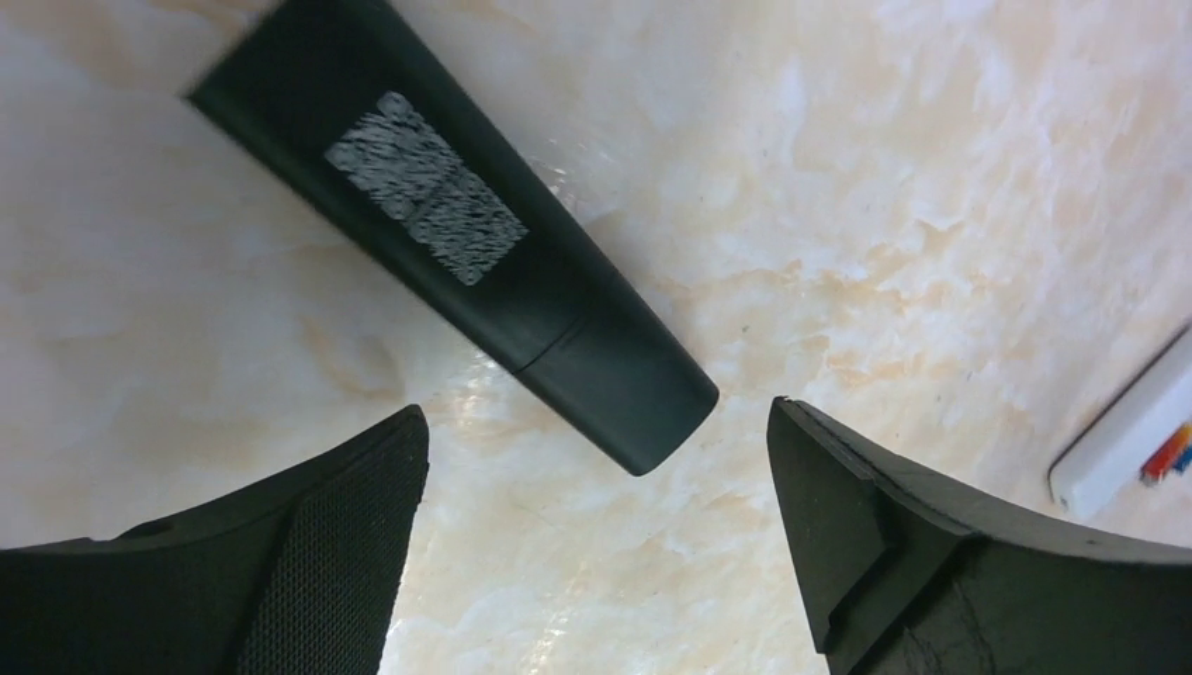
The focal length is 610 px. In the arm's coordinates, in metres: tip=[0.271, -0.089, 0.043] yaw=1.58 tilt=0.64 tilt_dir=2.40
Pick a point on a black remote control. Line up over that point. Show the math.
Black remote control: pixel (464, 238)
Spot straight below the gripper: (576, 385)
Offset right in the picture ≈ -0.027 m
Offset up in the picture ≈ 0.044 m
Picture right, in the arm's axes = (cos(yaw), sin(yaw)) = (cos(1.58), sin(1.58)) = (-0.009, 1.000)
Picture up, in the arm's axes = (-sin(yaw), cos(yaw)) = (-1.000, -0.009)
Move = offset right × picture right + offset up × picture up = -0.027 × (-0.009, 1.000) + 0.044 × (-1.000, -0.009) = (-0.044, -0.027) m
Target = tip + move = (0.271, -0.089) + (-0.044, -0.027) = (0.227, -0.116) m
Length of the move = √((-0.044)² + (-0.027)²) = 0.052 m
Lined up to begin with (within 0.02 m)? 0.052 ≥ 0.02, so no
